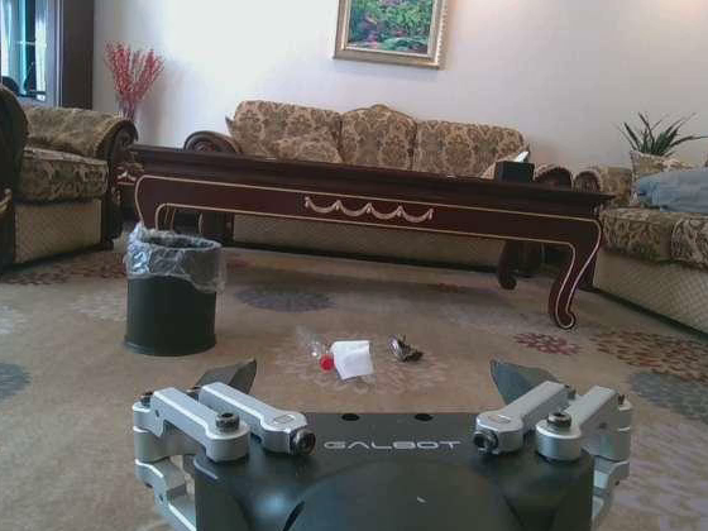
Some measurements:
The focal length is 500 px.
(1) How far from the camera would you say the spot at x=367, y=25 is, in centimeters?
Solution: around 359.0cm
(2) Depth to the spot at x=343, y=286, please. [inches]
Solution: around 85.3in
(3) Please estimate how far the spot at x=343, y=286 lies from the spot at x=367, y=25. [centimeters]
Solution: around 233.8cm
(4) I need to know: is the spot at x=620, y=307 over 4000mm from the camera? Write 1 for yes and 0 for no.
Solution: 0
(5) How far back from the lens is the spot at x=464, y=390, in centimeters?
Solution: around 116.1cm
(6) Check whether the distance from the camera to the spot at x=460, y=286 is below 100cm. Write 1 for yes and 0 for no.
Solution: 0
